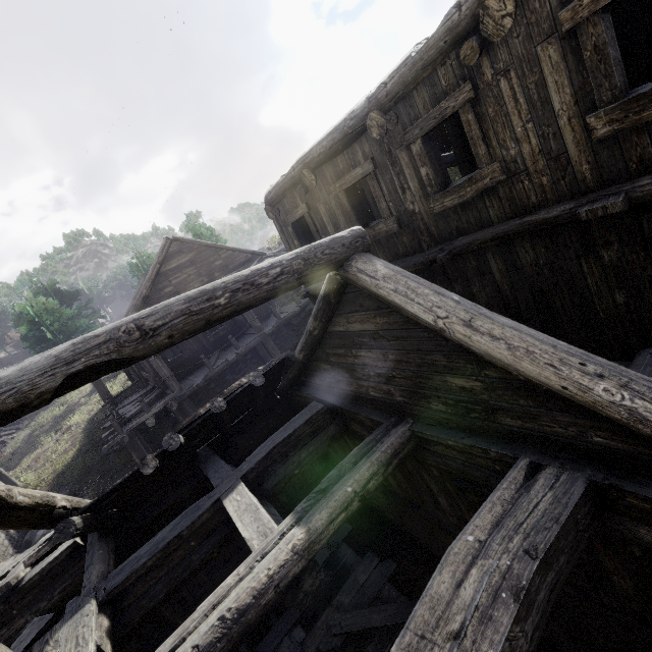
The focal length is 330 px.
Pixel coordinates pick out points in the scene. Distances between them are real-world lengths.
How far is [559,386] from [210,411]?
5302mm

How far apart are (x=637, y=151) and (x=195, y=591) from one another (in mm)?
11063

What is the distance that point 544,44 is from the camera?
148 inches

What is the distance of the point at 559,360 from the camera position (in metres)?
2.73

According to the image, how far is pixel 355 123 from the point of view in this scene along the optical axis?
19.7ft

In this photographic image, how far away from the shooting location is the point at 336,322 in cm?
523

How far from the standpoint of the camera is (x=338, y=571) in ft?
27.7

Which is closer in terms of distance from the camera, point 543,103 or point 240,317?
point 543,103

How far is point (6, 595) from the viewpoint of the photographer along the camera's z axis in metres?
5.80

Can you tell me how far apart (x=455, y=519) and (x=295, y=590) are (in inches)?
128

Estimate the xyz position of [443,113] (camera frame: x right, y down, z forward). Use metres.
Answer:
(1.74, -3.15, 4.83)

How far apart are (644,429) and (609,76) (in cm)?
373

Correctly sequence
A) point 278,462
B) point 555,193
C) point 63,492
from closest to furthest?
point 555,193, point 278,462, point 63,492

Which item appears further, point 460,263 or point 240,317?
point 240,317

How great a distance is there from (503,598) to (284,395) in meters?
6.59

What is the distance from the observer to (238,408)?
287 inches

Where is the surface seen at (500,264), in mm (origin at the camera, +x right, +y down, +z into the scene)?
(2920, -1030, 5449)

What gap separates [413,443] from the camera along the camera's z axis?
4668 mm

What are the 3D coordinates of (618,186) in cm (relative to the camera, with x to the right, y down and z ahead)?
(354, -168, 394)

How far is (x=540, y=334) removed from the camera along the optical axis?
2990 mm

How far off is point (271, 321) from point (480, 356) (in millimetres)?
14132

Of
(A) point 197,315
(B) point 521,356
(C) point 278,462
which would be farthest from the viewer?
(C) point 278,462
